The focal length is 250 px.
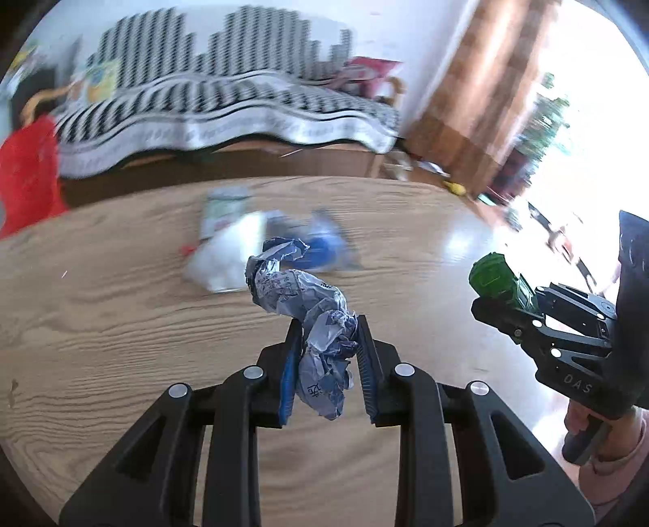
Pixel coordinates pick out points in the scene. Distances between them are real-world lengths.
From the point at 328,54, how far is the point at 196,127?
3.263ft

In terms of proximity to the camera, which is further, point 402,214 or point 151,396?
point 402,214

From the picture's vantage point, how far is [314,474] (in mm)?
147

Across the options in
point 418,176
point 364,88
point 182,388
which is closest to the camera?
point 182,388

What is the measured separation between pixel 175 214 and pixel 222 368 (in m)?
0.22

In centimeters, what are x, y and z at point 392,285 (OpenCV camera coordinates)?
(8.5, 2.8, 30.5)

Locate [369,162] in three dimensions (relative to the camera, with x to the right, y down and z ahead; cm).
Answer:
(24.3, -55.3, 127.5)

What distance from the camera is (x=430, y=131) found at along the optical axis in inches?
74.24

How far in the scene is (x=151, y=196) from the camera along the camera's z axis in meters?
0.30

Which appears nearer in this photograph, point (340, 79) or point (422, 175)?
point (340, 79)

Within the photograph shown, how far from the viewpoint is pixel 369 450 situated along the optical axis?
0.17 m

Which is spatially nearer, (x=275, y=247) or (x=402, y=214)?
(x=275, y=247)

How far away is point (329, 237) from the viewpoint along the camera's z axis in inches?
10.24

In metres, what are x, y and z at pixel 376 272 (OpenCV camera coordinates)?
(0.065, 0.011, 0.313)

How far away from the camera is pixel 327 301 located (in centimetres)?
11.3

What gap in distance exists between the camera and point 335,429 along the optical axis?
0.586 ft

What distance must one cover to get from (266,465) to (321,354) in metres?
0.13

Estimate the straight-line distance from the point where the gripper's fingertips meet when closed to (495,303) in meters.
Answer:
0.12

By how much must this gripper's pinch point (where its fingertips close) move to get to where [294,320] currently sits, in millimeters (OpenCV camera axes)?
(-14, -8, -16)

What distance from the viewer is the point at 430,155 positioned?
79.20 inches

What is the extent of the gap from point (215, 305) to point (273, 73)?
1.31 m

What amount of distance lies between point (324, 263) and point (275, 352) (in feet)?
0.55

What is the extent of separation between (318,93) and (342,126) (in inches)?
6.98

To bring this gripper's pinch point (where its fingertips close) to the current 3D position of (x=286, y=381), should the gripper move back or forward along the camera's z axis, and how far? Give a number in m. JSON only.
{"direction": "back", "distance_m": 0.049}

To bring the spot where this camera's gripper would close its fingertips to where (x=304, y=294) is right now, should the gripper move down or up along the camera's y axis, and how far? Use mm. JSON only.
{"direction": "up", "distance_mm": 20}

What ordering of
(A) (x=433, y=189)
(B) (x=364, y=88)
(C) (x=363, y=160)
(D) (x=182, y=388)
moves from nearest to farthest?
(D) (x=182, y=388)
(A) (x=433, y=189)
(B) (x=364, y=88)
(C) (x=363, y=160)

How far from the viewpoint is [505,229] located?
5.758ft
